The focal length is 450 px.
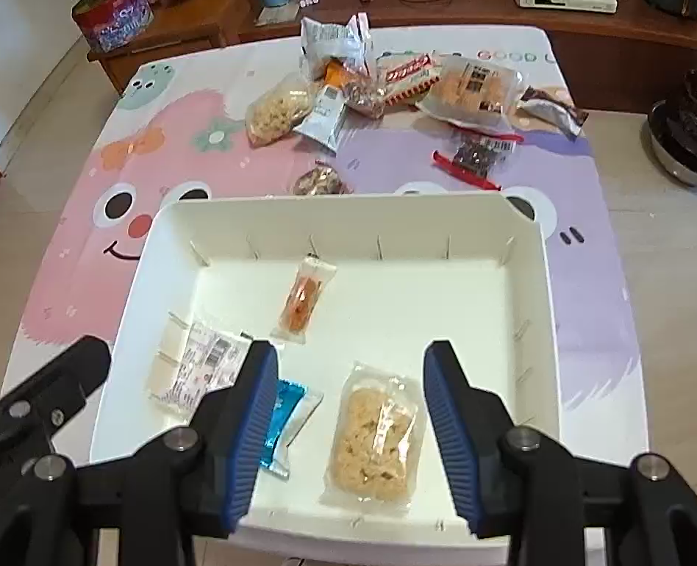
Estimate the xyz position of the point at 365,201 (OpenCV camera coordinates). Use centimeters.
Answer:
(1.3, -6.3, 34.3)

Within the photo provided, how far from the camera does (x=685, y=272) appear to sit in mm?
1013

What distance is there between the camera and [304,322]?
1.274 ft

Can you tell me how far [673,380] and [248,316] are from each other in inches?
41.59

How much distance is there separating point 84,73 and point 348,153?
2.382 metres

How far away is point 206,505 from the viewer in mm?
69

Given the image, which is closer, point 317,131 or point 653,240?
point 317,131

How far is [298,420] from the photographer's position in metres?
0.354

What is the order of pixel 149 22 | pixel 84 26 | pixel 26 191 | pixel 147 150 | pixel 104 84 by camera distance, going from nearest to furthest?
pixel 147 150 → pixel 84 26 → pixel 149 22 → pixel 26 191 → pixel 104 84

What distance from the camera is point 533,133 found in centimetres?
45.6

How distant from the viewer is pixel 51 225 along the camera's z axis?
1.482 meters

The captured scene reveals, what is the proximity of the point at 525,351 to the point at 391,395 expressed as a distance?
10.8cm

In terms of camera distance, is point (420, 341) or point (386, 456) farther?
point (420, 341)

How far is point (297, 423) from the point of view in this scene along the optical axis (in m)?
0.353

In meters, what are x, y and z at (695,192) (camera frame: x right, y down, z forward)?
(1.120, -0.256, 1.112)

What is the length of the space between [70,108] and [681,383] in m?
2.732

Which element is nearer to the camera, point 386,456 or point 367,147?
point 386,456

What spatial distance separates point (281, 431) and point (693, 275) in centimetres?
123.0

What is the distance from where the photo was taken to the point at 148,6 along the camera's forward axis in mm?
1103

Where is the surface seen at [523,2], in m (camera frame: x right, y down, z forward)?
(0.513, -0.801, 1.046)

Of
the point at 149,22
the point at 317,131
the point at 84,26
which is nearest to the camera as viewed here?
the point at 317,131

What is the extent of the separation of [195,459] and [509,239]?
337 mm

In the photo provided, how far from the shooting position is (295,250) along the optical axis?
411mm
